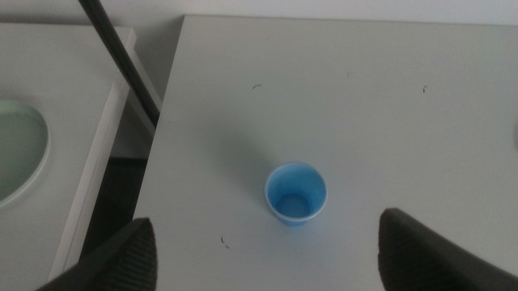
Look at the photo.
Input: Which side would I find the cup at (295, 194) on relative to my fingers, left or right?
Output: right
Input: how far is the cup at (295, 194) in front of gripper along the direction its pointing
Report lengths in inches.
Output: 13 inches
